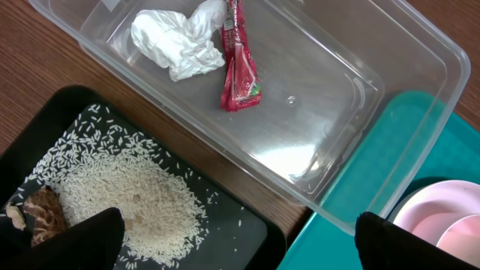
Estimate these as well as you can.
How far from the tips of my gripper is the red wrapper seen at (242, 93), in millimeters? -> approx 179 mm
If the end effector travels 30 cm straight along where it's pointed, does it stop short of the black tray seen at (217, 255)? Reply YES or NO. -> NO
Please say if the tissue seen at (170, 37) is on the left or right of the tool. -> Should be left.
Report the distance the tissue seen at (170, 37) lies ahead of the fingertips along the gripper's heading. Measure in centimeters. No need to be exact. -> 17 cm or so.
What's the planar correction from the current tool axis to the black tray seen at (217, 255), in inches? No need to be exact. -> Move the gripper 1 in left and 7 in down.
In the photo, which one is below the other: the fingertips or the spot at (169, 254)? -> The spot at (169, 254) appears below the fingertips in the photo.
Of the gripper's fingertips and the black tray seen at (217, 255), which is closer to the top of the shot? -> The gripper's fingertips are nearer the top of the shot than the black tray seen at (217, 255).
